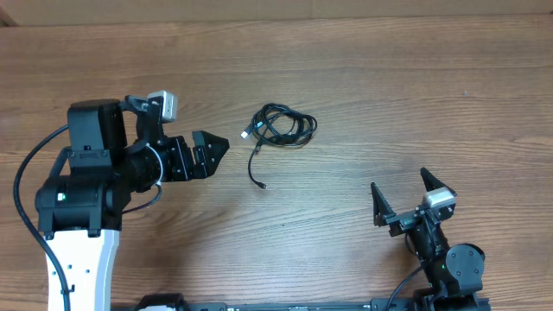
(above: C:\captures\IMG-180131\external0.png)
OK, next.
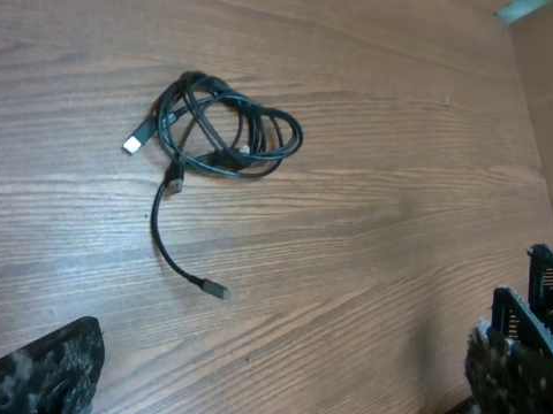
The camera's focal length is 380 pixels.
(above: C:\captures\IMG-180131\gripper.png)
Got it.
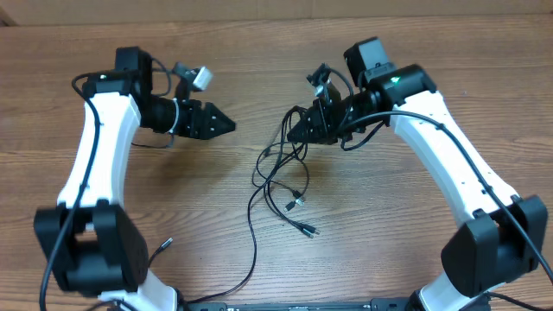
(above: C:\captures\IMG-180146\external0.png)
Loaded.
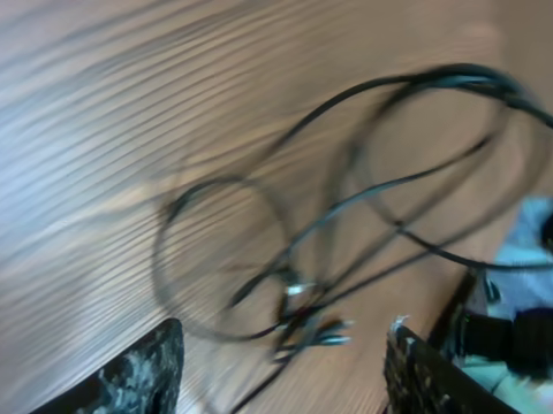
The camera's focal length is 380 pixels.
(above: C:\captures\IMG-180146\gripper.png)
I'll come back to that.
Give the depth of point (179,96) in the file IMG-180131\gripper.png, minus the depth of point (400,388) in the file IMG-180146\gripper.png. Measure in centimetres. 29.9 centimeters
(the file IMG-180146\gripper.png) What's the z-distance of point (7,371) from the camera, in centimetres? 20.7 centimeters
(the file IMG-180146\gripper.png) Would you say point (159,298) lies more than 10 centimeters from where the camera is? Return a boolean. True
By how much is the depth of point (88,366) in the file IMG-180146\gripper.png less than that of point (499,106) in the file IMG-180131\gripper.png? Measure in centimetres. 56.6 centimeters
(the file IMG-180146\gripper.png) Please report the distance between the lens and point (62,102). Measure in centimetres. 23.3 centimeters
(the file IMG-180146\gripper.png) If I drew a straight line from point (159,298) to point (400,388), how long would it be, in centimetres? 21.6 centimeters
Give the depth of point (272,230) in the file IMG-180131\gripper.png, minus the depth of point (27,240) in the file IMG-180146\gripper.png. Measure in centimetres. 21.9 centimeters
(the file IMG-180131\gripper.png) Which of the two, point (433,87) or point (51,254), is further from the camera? Point (433,87)
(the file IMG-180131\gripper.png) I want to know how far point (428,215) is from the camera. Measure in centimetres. 59.7 centimeters
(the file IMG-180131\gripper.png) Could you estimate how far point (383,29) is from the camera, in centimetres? 62.1 centimeters
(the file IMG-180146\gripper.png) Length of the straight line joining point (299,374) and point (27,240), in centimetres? 25.6 centimeters
